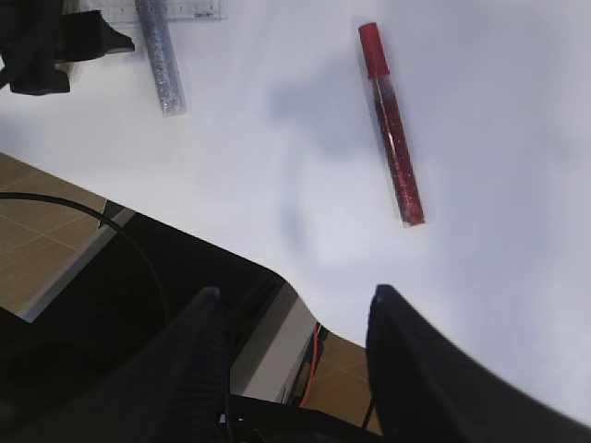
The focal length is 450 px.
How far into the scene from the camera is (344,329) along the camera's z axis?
1.040 feet

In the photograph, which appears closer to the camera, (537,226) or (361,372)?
(537,226)

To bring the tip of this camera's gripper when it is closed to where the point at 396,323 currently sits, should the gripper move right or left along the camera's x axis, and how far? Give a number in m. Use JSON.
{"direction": "right", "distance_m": 0.022}

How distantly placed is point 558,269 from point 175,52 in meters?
0.289

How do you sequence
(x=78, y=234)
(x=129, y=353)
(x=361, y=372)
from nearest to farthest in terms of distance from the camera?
(x=129, y=353)
(x=361, y=372)
(x=78, y=234)

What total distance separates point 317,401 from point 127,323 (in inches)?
31.46

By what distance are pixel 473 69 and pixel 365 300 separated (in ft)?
0.543

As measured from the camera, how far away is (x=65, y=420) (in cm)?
6.5

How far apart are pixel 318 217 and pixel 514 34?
0.166 m

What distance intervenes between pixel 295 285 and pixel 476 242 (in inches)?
4.91

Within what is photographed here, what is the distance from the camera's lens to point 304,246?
0.314m

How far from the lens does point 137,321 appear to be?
582 millimetres

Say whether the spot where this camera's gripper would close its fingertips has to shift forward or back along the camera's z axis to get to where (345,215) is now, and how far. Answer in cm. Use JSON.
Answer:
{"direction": "forward", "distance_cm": 18.7}

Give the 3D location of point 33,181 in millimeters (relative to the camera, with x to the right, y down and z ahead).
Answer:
(-724, -61, 1255)

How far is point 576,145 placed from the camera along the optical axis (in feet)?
0.925

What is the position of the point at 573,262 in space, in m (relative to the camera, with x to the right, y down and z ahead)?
(0.176, 0.037, 0.291)

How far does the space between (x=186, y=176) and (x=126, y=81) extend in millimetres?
78

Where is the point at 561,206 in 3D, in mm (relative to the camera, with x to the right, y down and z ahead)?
(166, 2, 288)

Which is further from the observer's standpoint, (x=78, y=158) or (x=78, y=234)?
(x=78, y=234)

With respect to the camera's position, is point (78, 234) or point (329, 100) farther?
point (78, 234)

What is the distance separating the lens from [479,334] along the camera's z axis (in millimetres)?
304

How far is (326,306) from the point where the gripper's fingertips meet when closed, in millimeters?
203

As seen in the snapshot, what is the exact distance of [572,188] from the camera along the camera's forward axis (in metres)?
0.285

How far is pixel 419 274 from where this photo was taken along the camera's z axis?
305 mm

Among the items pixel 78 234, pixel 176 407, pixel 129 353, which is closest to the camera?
pixel 176 407

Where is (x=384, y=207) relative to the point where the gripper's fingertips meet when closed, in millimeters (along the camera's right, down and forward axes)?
(60, -23, 182)

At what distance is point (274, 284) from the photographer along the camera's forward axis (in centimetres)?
80.3
